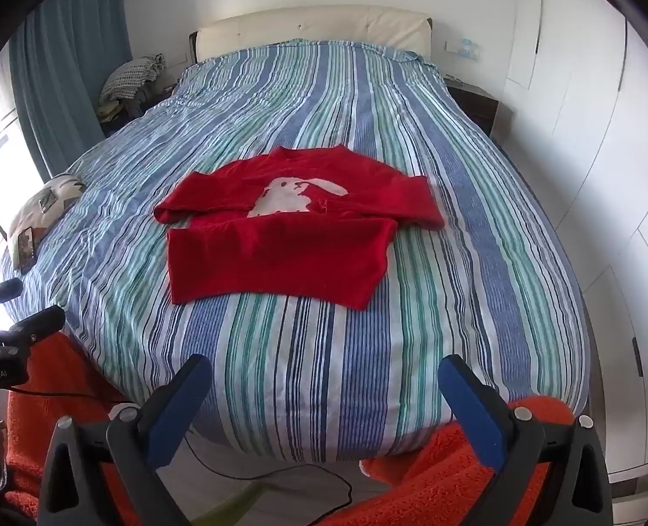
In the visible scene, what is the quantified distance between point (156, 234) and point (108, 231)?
0.526 ft

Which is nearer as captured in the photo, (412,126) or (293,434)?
(293,434)

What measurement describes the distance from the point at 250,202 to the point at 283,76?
3.810ft

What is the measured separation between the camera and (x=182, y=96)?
50.58 inches

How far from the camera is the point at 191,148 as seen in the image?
0.66 metres

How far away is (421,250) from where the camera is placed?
379 mm

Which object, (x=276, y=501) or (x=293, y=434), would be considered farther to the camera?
(x=276, y=501)

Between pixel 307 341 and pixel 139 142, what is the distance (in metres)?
1.05

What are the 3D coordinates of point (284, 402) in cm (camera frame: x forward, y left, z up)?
(26.7, 4.4, -15.5)

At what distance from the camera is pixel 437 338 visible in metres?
0.29

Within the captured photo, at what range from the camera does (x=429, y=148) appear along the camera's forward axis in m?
0.57

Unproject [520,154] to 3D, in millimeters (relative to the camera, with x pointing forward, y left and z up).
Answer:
(1323, -1315, 754)

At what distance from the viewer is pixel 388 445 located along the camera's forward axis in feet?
0.86

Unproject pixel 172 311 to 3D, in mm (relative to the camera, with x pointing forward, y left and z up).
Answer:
(322, 208, -64)

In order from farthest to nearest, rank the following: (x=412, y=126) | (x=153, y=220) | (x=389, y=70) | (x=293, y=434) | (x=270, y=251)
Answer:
(x=389, y=70) → (x=412, y=126) → (x=153, y=220) → (x=270, y=251) → (x=293, y=434)

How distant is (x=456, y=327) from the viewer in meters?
0.30

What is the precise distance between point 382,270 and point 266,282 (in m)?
0.15

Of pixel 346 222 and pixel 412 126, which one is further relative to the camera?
pixel 412 126

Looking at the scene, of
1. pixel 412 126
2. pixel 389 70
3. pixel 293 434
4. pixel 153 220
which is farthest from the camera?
pixel 389 70

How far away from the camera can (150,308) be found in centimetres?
32.6

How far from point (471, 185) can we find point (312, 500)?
826 millimetres

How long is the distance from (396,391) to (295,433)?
12.9 cm

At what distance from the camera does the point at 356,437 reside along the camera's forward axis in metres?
0.26
